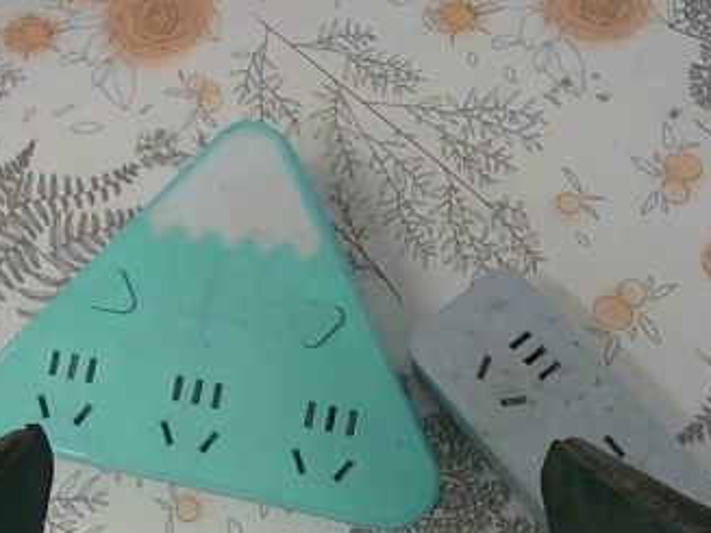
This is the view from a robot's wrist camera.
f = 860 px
**Question:** Depth difference? the point at (672, 88) vs. the point at (520, 342). I need it in mm. Return JSON.
**Answer:** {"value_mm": 63}

**Question:** How far back from the lens is the teal triangular socket at (214, 360) (mm)? Return JSON.
**Answer:** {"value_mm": 259}

**Question:** Between the grey power strip at (562, 381) and the teal triangular socket at (214, 360), how far is it (mm)? Return JSON.
**Answer:** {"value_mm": 105}

**Question:** How far are the point at (672, 88) and the point at (520, 342) from each other (mm)? Return JSON.
**Answer:** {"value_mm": 126}

